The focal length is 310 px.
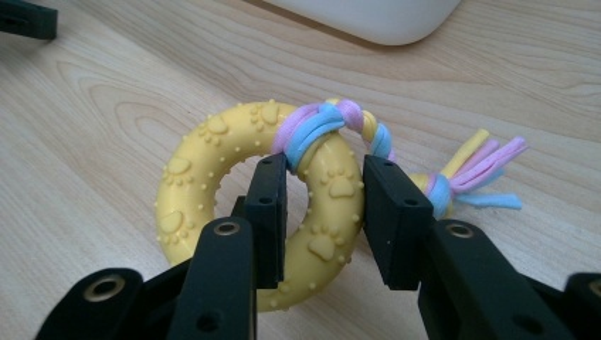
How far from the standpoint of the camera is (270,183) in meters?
0.08

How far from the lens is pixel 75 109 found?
0.20 meters

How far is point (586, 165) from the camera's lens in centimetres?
14.5

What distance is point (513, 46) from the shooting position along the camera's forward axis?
0.600 ft

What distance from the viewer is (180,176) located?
0.10 metres

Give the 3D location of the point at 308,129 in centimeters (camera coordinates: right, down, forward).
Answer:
(0.3, -1.3, 9.7)

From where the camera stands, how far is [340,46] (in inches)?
7.83

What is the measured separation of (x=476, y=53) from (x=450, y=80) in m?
0.03

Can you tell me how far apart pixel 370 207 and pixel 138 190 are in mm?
132

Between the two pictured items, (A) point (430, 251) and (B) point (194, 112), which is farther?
(B) point (194, 112)

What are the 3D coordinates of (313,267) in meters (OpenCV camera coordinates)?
(0.004, 0.028, 0.089)

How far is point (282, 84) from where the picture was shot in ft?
0.62

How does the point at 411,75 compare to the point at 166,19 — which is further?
the point at 166,19

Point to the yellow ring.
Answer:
(206, 173)

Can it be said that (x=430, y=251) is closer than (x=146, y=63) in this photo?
Yes

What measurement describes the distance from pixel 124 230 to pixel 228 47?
0.13 m

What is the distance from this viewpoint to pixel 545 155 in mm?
149

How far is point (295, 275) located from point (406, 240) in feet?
0.11
